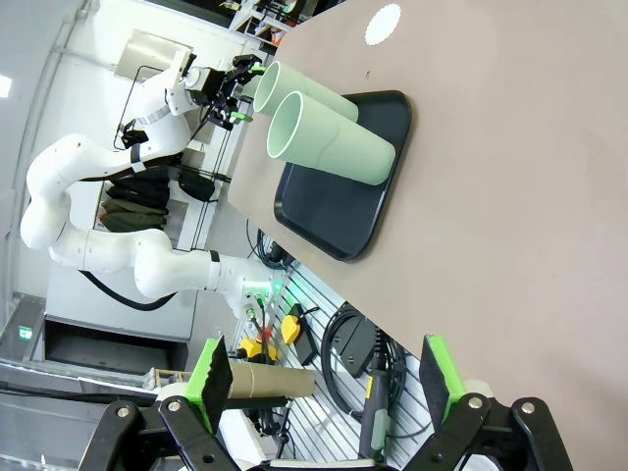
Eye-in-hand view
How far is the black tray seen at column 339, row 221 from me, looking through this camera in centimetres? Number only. 55.5
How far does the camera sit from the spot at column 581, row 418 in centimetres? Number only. 20.6
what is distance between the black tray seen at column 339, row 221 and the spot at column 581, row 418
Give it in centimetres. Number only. 43.1
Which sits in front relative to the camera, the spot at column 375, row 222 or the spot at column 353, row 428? spot at column 375, row 222
